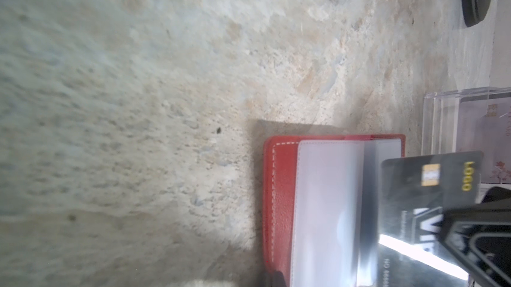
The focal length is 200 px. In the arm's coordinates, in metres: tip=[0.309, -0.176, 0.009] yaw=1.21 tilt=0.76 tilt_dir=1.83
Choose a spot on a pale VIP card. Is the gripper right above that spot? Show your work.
Pale VIP card: pixel (496, 136)
Going straight down, the gripper lands at: (265, 278)
Error right in the picture ≈ 0.269 m
Error up in the picture ≈ 0.072 m
Picture right, in the arm's axes = (cos(yaw), sin(yaw)) = (cos(1.21), sin(1.21)) = (0.353, 0.936)
Picture up, in the arm's axes = (-sin(yaw), cos(yaw)) = (-0.936, 0.353)
Move = error right * picture right + error up * picture up = 0.269 * (0.353, 0.936) + 0.072 * (-0.936, 0.353) = (0.028, 0.277) m
Target = tip + move = (0.309, -0.176) + (0.028, 0.277) = (0.337, 0.101) m
Length of the move = sqrt(0.028^2 + 0.277^2) = 0.278 m
Lined up (within 0.02 m)? 0.278 >= 0.02, so no
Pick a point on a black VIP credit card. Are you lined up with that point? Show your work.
Black VIP credit card: pixel (428, 223)
Going straight down, the gripper lands at: (265, 278)
Error right in the picture ≈ 0.094 m
Error up in the picture ≈ 0.015 m
Picture right, in the arm's axes = (cos(yaw), sin(yaw)) = (cos(1.21), sin(1.21)) = (0.353, 0.936)
Picture up, in the arm's axes = (-sin(yaw), cos(yaw)) = (-0.936, 0.353)
Move = error right * picture right + error up * picture up = 0.094 * (0.353, 0.936) + 0.015 * (-0.936, 0.353) = (0.019, 0.093) m
Target = tip + move = (0.309, -0.176) + (0.019, 0.093) = (0.328, -0.083) m
Length of the move = sqrt(0.019^2 + 0.093^2) = 0.095 m
Lined up (within 0.02 m)? 0.095 >= 0.02, so no
